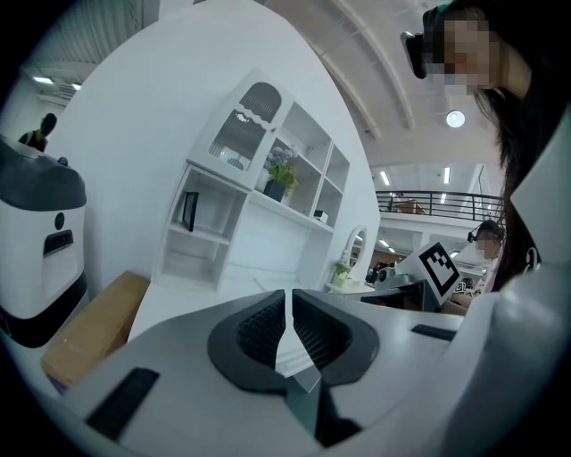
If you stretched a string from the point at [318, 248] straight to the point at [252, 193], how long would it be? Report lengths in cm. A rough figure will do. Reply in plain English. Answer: distance from the point at [318, 248] to the point at [252, 193] is roughly 72 cm
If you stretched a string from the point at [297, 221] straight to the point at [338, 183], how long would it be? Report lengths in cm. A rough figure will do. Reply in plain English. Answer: distance from the point at [297, 221] to the point at [338, 183] is roughly 50 cm
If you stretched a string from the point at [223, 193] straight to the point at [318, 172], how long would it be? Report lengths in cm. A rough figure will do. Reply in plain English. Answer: distance from the point at [223, 193] to the point at [318, 172] is roughly 62 cm
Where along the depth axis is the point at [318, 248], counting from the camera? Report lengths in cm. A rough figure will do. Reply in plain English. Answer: The point at [318, 248] is at a depth of 109 cm.
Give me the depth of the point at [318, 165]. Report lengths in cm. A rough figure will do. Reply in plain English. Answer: Looking through the camera, the point at [318, 165] is about 91 cm away.
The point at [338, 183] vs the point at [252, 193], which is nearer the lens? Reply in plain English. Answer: Of the point at [252, 193] and the point at [338, 183], the one nearer the lens is the point at [252, 193].
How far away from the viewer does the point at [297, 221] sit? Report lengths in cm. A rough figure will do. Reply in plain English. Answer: In this image, the depth of the point at [297, 221] is roughly 106 cm.
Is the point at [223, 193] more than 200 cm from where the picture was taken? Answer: No
